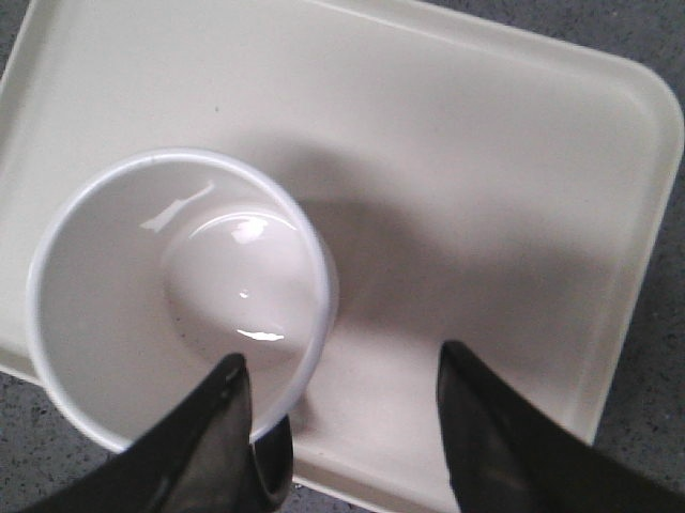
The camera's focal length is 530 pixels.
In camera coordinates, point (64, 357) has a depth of 17 cm.
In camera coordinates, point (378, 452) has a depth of 24 cm.
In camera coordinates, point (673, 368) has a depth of 23 cm.
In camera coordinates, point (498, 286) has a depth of 24 cm.
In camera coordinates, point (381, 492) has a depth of 24 cm.
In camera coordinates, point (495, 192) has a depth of 24 cm.
